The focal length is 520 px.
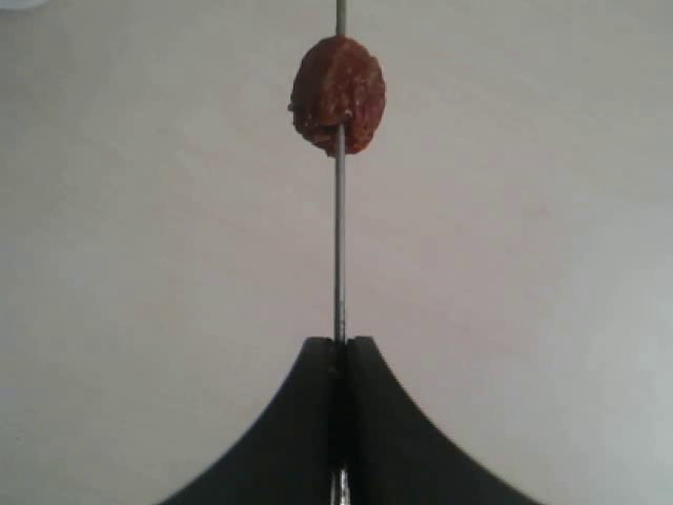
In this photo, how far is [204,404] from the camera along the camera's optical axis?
0.835 ft

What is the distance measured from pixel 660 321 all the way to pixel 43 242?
1.019ft

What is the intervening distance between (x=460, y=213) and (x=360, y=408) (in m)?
0.19

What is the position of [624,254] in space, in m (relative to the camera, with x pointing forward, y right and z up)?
(0.269, 0.149, -0.011)

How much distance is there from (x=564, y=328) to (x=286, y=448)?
23.2 cm

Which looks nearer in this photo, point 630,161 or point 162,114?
point 162,114

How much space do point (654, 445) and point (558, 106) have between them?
185 millimetres

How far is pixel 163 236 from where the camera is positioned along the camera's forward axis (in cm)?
25.0

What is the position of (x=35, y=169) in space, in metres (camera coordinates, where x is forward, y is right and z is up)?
(0.244, -0.140, 0.029)

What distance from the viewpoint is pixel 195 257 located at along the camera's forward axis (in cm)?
25.1

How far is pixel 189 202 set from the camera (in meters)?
0.25

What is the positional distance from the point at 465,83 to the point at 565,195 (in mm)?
76

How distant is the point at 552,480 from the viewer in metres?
0.27

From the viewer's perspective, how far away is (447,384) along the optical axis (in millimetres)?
264

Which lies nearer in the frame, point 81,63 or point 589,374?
point 81,63

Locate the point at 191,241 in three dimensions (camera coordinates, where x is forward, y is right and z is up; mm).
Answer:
(251, -69, -5)

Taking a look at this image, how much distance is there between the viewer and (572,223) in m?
0.27

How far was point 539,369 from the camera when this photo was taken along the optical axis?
10.55 inches

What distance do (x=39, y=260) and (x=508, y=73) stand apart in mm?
244

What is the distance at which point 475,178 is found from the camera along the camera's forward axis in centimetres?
26.1
